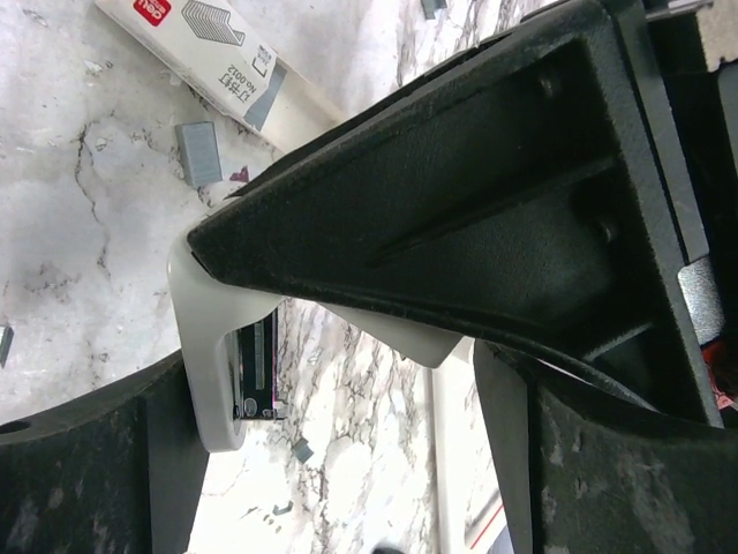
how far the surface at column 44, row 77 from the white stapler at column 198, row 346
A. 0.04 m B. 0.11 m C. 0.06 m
B
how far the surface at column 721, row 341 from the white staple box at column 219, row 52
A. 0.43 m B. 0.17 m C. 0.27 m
B
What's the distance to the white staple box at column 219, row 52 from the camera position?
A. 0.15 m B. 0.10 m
A
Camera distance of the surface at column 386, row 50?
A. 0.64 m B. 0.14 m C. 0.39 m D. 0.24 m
D
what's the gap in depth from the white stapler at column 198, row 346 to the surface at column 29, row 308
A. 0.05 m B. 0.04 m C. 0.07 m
A
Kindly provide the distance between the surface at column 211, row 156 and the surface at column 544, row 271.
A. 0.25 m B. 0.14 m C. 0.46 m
B
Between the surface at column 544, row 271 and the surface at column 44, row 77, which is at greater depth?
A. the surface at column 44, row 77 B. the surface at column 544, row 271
A
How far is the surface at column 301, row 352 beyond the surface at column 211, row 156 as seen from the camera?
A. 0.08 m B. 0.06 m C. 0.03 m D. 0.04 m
A
